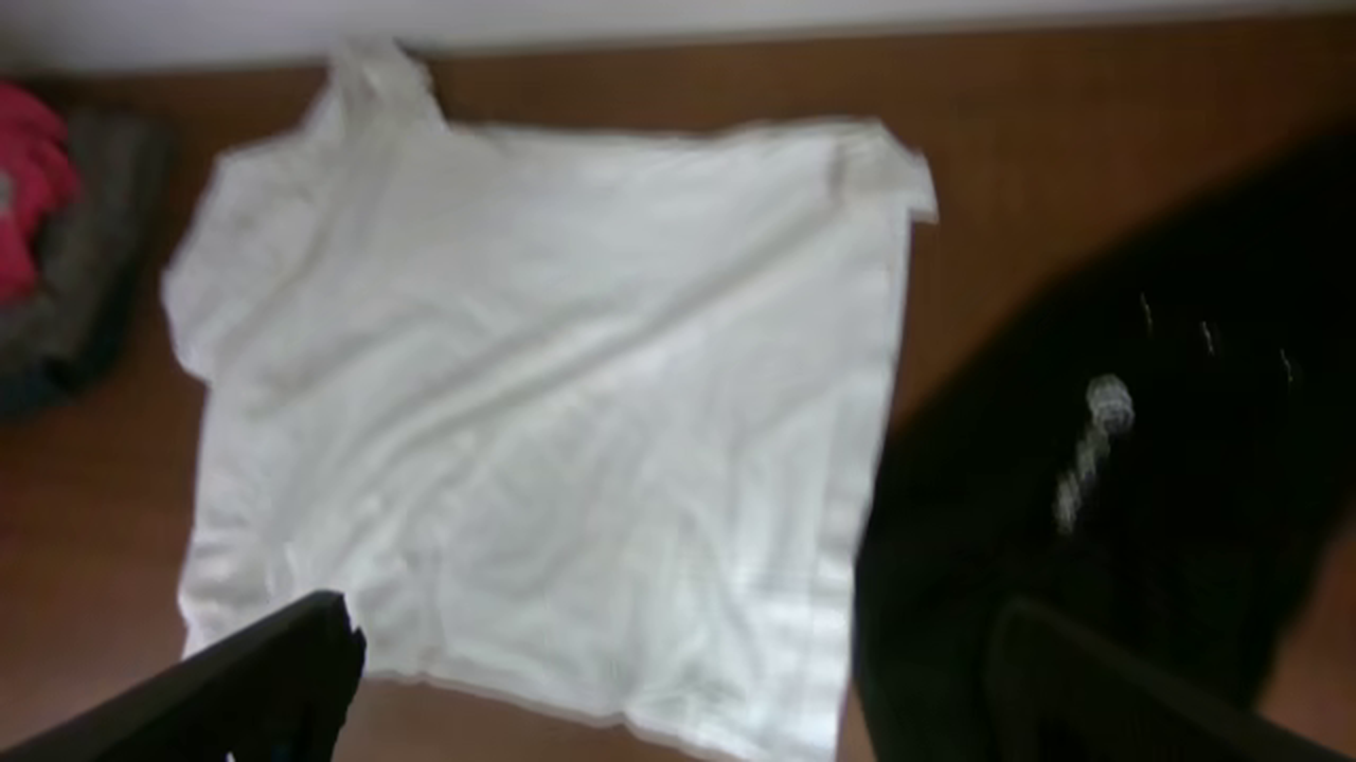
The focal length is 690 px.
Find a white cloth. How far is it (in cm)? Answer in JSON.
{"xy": [539, 335], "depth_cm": 53.2}
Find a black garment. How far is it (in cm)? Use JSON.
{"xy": [1208, 316], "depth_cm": 41.5}
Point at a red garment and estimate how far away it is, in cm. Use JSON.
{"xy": [39, 183], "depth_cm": 57.0}
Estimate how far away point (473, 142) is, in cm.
58.5
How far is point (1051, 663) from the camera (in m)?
0.081
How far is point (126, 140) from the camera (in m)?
0.626
